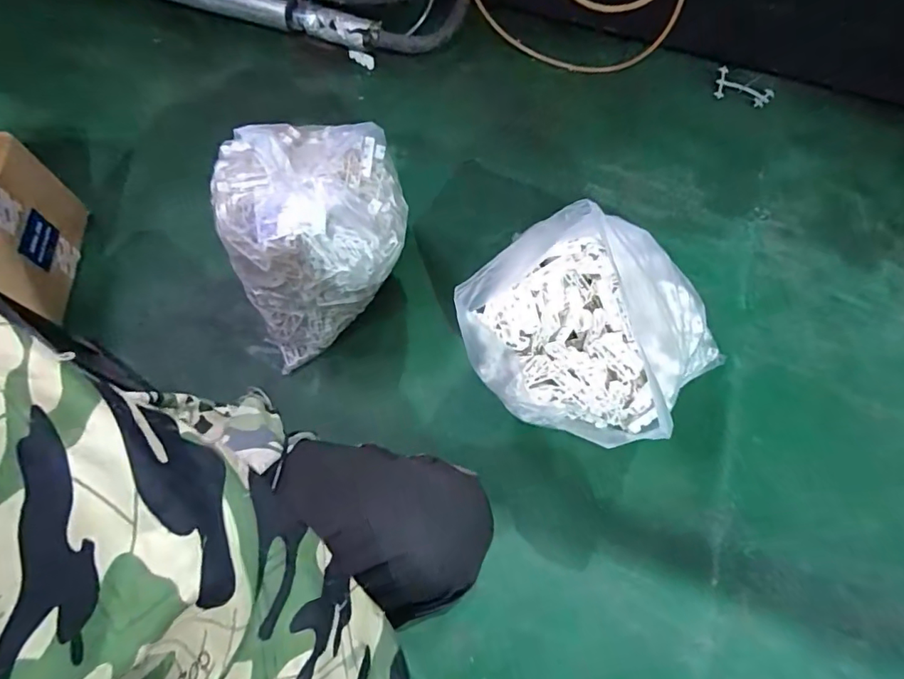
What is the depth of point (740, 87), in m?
1.229
